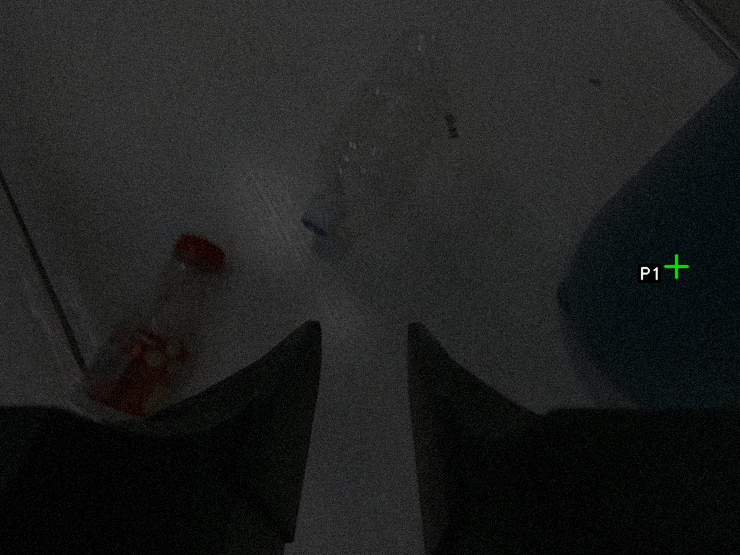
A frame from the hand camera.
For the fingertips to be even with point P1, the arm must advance 7.1 cm.
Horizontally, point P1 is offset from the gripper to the right.
